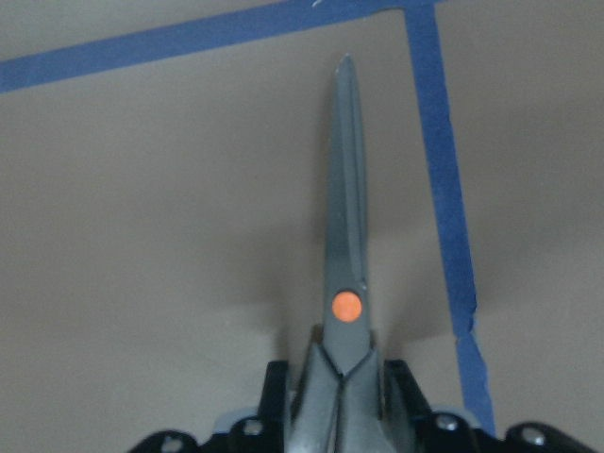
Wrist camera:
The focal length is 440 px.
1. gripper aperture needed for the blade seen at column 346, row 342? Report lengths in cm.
1.3 centimetres.
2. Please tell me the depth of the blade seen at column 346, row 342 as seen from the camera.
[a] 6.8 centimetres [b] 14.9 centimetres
b
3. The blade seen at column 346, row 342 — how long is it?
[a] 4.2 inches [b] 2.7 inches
a
